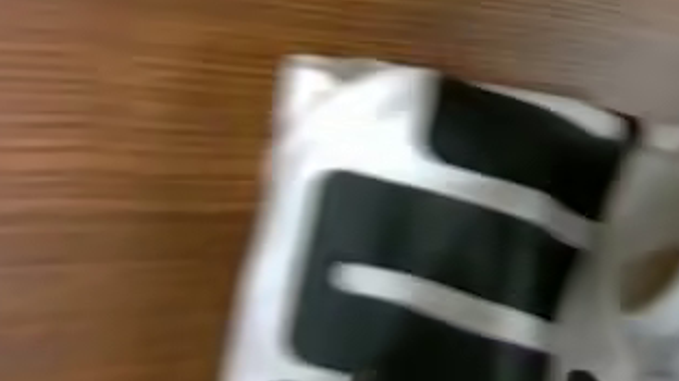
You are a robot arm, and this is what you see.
the spot at pixel (294, 227) z-depth: 6.8 inches
greater camera distance (the spot at pixel (159, 177), the spot at pixel (408, 175)): the spot at pixel (159, 177)
the spot at pixel (606, 369) observed depth: 6.9 inches
the spot at pixel (118, 299) z distance from camera: 8.1 inches
est. distance the spot at pixel (440, 327) to the spot at pixel (458, 186): 1.3 inches
estimated depth of the spot at pixel (440, 327): 6.7 inches
the spot at pixel (408, 175)–the spot at pixel (159, 177) distance: 2.7 inches
the spot at pixel (458, 186) camera distance: 6.7 inches
